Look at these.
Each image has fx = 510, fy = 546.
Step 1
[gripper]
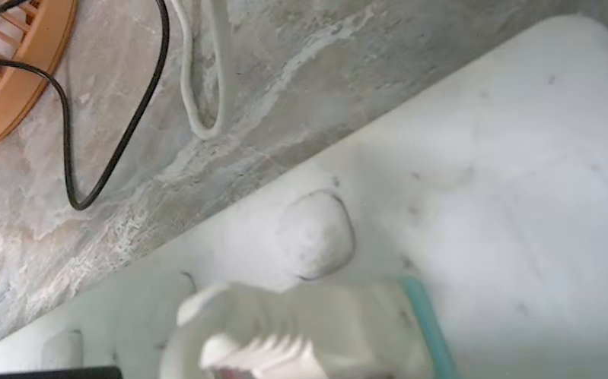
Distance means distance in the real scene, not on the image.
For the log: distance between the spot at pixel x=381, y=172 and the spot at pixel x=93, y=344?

~3.8 inches

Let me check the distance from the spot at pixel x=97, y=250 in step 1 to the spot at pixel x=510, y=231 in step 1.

~6.3 inches

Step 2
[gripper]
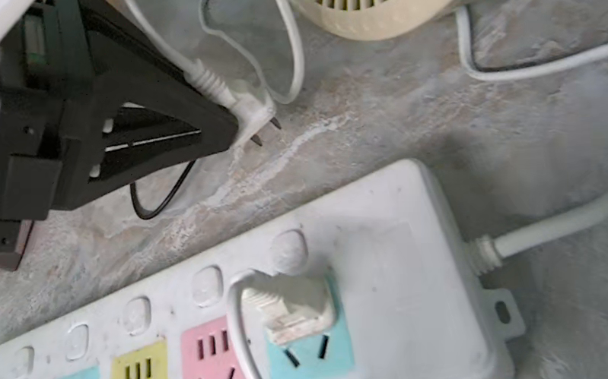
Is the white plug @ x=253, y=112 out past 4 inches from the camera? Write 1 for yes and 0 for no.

1

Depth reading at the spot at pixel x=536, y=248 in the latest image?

~8.1 inches

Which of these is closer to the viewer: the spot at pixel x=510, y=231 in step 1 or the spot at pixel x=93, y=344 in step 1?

The spot at pixel x=510, y=231 in step 1

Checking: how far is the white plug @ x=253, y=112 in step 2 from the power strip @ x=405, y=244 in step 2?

~3.6 inches

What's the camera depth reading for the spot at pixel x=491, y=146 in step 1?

~4.1 inches

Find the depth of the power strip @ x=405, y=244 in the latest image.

~7.7 inches

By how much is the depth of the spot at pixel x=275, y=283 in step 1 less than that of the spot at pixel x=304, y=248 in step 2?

3.6 inches

